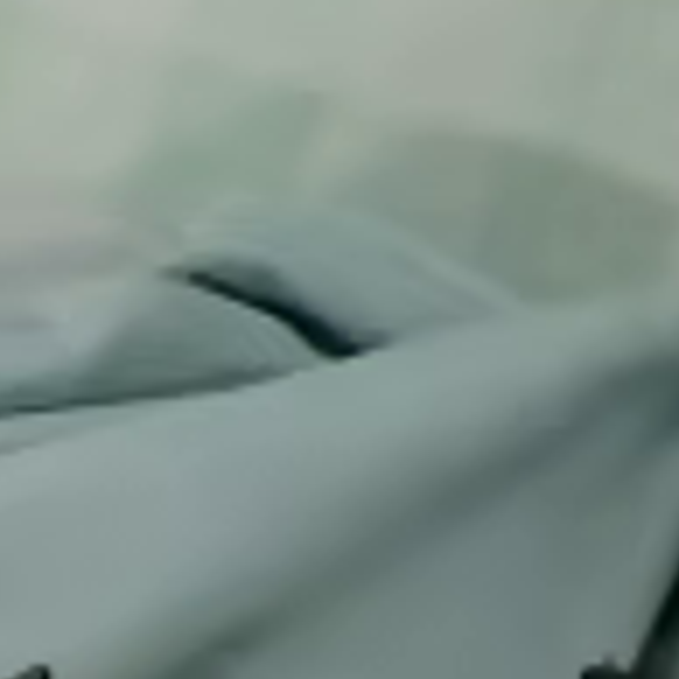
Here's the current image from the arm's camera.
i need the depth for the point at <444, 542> Approximately 0.318m.
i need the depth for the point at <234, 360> Approximately 0.344m.
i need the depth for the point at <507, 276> Approximately 0.311m.
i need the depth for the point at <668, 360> Approximately 0.304m.
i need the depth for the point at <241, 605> Approximately 0.327m.
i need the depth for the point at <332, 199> Approximately 0.325m.
